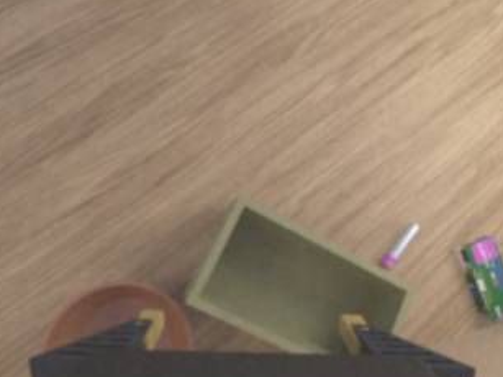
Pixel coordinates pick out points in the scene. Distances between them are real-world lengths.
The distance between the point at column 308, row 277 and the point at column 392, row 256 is 0.072 m.
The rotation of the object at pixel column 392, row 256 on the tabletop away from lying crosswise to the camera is 49°.
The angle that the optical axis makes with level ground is 75°.
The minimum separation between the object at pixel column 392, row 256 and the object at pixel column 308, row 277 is 0.013 m.
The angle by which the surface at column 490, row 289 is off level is 1°.
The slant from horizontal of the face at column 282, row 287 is 0°.
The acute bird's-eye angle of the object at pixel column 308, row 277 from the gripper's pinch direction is 25°.
